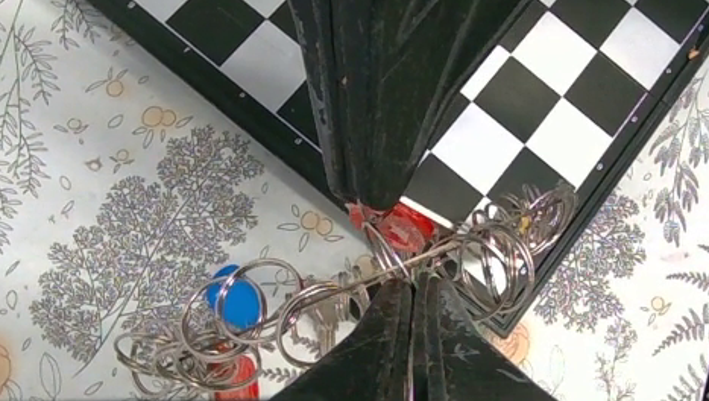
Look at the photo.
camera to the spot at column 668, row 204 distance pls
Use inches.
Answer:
13.9 in from the camera.
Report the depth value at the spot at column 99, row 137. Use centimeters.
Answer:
The camera is 34.3 cm from the spot at column 99, row 137.
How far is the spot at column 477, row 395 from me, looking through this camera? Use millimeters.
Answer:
Roughly 78 mm from the viewpoint.
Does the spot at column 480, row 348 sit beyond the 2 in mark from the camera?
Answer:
Yes
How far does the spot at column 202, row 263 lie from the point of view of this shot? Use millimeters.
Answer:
Approximately 333 mm.
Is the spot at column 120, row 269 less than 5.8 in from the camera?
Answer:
No
